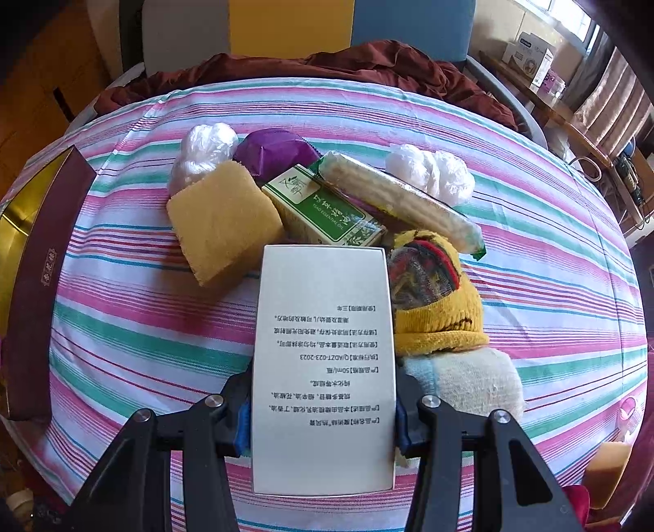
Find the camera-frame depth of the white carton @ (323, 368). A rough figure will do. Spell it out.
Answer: Ninety-one millimetres.
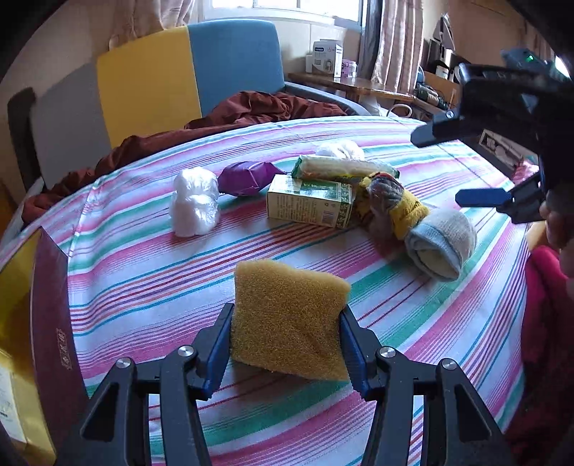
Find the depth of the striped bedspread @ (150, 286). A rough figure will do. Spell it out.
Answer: One hundred forty-five millimetres.
